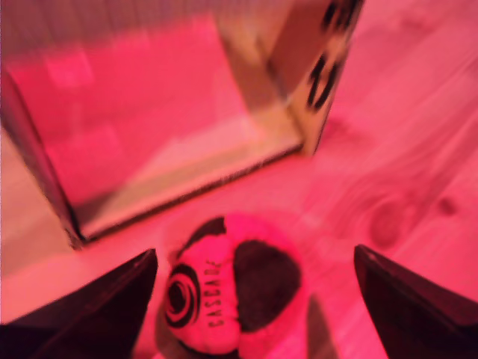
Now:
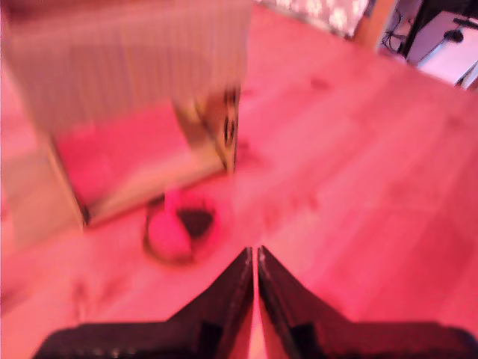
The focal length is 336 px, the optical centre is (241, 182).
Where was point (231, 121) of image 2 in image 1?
[333, 62]
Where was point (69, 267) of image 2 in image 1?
hidden
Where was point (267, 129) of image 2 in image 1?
[353, 84]
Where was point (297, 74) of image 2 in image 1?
[382, 8]
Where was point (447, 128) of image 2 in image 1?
out of view
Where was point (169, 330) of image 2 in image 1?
on the gripper
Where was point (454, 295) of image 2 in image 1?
out of view
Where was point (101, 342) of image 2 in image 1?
on the gripper
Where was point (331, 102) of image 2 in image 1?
[438, 48]
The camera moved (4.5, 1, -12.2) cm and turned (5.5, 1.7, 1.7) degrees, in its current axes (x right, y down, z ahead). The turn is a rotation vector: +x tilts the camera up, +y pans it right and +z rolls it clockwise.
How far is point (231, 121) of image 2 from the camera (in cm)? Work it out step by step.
Match in image 1: (333, 62)
Lens distortion: small
With the camera's turn undone = (333, 62) rotated by (-5.5, -1.7, -1.7) degrees = (317, 96)
Parallax in x = 317 - 231 = 86 px
Pixels from centre = 317 - 241 = 76 px
Depth = (focal length * move right - pixels from centre * move ahead) / parallax = (336 * 4.5 - 76 * (-12.2)) / 86 = (1512 - (-927.2)) / 86 = 2439.2 / 86 = 28.4 cm
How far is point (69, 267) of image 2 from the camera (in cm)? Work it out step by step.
Match in image 1: hidden, so can't triangulate
Estimated depth ≈ 25.5 cm
